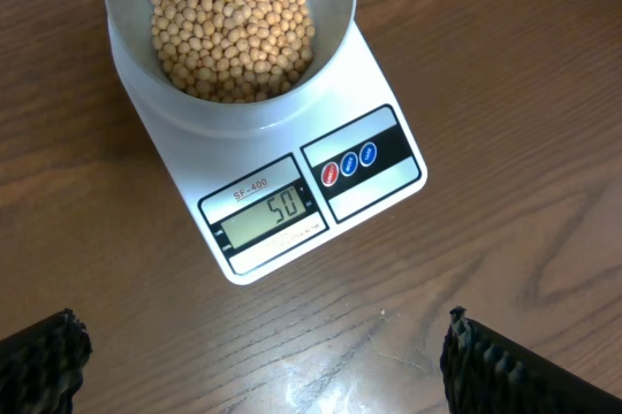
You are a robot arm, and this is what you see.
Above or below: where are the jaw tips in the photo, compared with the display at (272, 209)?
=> In the photo, the jaw tips are below the display at (272, 209).
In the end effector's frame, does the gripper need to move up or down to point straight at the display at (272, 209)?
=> The gripper should go down.
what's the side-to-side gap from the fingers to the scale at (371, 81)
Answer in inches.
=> 2.7 in to the right, approximately.
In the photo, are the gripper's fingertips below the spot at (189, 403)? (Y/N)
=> N.
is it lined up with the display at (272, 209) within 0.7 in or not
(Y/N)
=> N
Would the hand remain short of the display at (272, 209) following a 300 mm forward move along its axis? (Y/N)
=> N
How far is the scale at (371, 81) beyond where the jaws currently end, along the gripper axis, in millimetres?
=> Estimated 184 mm.
